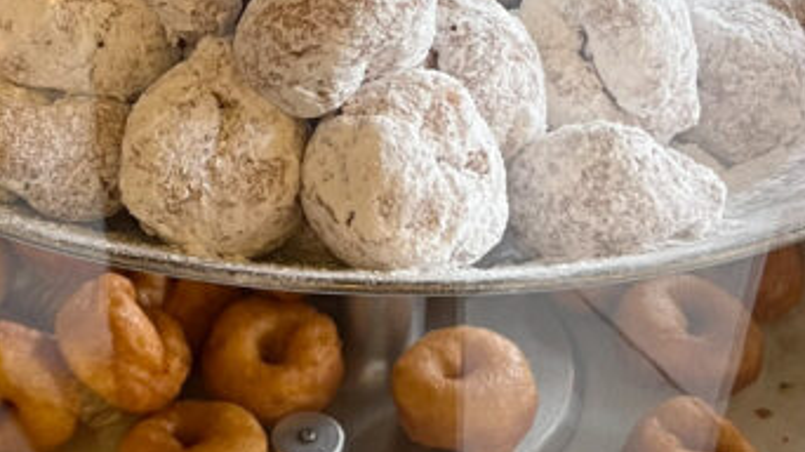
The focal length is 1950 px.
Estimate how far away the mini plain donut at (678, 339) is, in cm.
65.9
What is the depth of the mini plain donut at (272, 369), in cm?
72.7
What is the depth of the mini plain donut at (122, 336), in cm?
66.2
